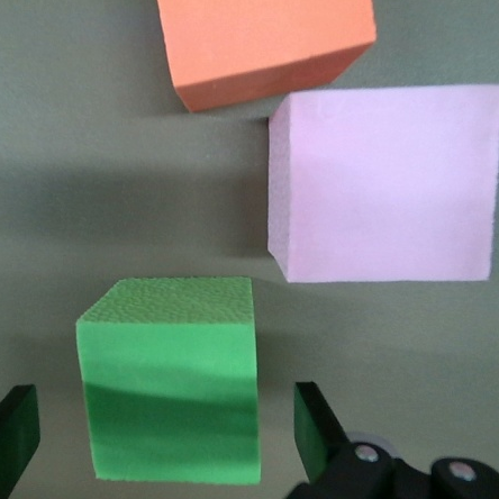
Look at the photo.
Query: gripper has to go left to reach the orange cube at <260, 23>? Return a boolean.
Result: False
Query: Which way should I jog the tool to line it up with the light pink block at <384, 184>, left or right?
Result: Right.
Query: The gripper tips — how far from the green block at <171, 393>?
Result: Roughly 26 millimetres.
